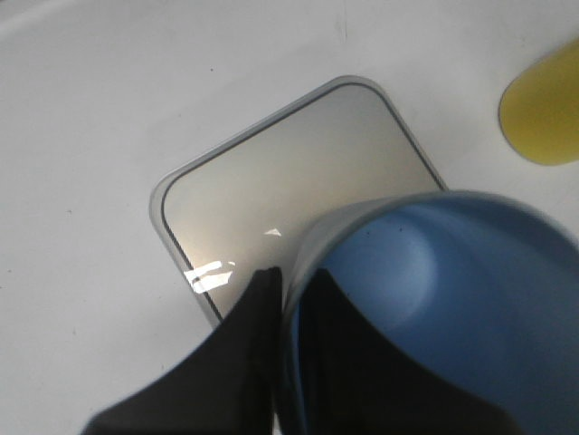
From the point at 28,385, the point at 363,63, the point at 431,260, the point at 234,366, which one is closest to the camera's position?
the point at 234,366

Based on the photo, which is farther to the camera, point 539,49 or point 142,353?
point 539,49

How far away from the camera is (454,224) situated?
0.582 ft

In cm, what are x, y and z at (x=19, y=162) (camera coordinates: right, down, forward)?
(-15.7, -2.0, 25.9)

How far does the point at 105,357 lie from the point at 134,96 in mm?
151

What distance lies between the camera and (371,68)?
0.931 feet

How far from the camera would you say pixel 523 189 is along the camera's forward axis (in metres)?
0.28

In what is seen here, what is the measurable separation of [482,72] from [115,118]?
0.23m

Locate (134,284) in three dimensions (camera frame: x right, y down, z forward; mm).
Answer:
(-89, 49, 254)

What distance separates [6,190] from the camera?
0.26 metres

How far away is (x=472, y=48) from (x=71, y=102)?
0.25 metres

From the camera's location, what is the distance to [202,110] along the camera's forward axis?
27.0cm

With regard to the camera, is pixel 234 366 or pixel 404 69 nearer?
pixel 234 366

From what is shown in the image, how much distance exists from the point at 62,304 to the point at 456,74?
27.4cm

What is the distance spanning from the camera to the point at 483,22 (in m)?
0.29

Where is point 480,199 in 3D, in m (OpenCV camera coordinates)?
(0.077, 0.001, 0.180)

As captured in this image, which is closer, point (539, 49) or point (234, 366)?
point (234, 366)

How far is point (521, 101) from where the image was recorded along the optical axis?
262mm

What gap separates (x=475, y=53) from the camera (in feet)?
0.95

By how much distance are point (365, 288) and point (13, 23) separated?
260mm

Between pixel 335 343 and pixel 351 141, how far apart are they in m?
0.17

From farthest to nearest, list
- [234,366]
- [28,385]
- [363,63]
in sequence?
[363,63]
[28,385]
[234,366]

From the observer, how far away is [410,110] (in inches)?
11.06
